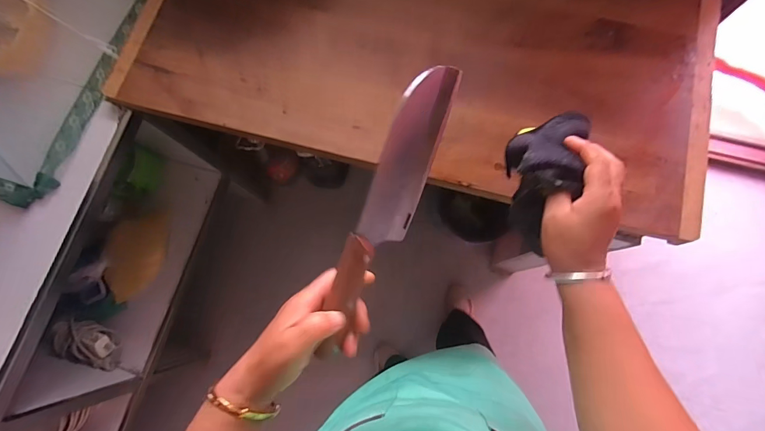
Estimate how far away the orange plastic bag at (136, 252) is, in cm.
92.7
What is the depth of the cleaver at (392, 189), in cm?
32.3
